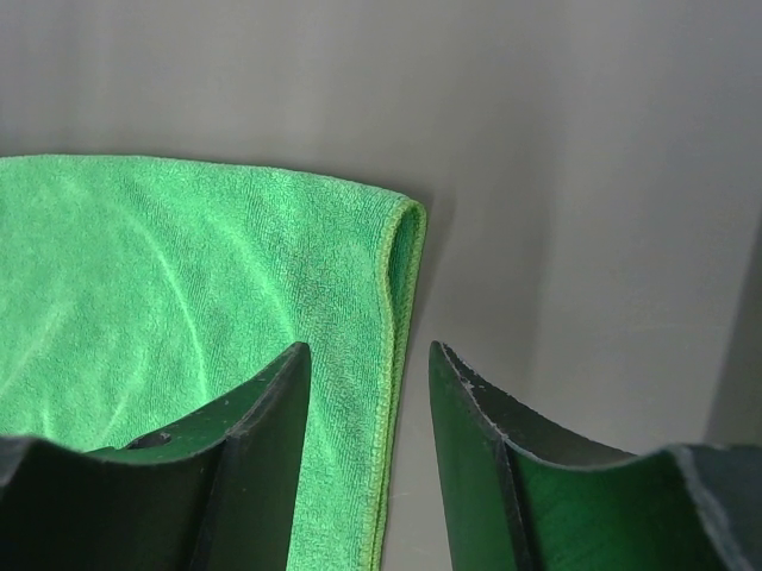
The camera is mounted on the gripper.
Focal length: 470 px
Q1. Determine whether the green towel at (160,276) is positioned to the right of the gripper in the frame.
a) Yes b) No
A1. b

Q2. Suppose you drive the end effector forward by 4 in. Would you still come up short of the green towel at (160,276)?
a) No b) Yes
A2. a

